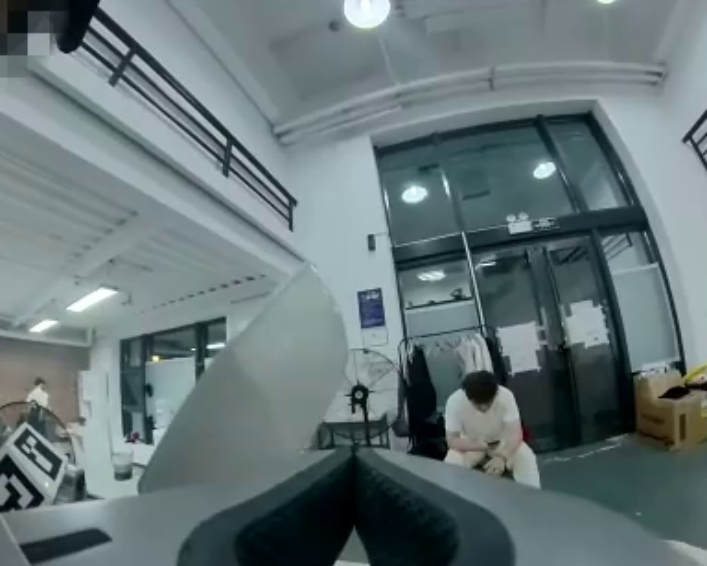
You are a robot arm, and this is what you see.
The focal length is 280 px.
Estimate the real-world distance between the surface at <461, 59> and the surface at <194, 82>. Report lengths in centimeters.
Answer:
405.7 cm
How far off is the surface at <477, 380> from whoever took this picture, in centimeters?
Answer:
166.9 cm
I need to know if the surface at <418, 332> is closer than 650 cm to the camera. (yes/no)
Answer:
yes
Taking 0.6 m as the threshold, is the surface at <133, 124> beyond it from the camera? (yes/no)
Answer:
yes
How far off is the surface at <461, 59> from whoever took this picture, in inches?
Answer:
152.4 in
